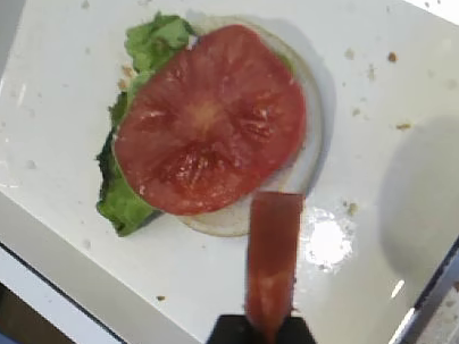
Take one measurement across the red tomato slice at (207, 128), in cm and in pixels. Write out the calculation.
Physical size: about 8.0 cm
Edges: (135, 190), (283, 64)
Size in the image = sqrt((283 - 135)^2 + (190 - 64)^2) = 194 px
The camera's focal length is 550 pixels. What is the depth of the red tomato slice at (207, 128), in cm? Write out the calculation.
Distance from the camera = focal length * physical size / size in the image = 550 * 8.0 / 194 = 22.7 cm
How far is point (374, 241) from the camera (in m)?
0.231
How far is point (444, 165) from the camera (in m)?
0.217
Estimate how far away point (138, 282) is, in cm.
28.2
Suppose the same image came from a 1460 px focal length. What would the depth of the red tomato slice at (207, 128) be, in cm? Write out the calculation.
Distance from the camera = focal length * physical size / size in the image = 1460 * 8.0 / 194 = 60.2 cm
